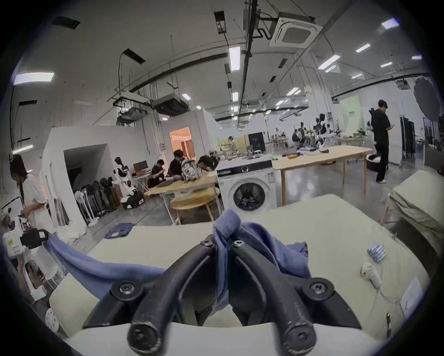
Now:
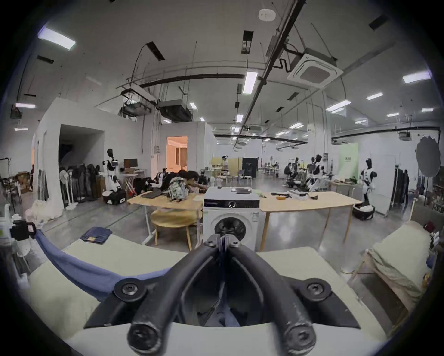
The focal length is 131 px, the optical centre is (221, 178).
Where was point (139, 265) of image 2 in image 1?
[163, 244]
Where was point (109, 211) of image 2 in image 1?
[130, 215]
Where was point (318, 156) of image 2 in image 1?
[322, 115]
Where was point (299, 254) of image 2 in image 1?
[322, 202]
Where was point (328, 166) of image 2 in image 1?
[334, 125]
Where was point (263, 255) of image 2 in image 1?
[286, 209]
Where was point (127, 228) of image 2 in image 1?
[150, 223]
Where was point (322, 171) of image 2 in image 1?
[328, 129]
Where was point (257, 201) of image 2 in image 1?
[269, 161]
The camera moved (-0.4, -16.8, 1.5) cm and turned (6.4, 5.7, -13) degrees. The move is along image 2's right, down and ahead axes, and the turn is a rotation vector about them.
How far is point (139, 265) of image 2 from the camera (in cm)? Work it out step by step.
Match in image 1: (163, 244)
Lens distortion: too large to triangulate
Depth ~ 62.6 cm
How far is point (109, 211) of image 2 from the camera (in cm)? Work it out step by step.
Match in image 1: (130, 215)
Lens distortion: too large to triangulate
Depth ~ 242.1 cm
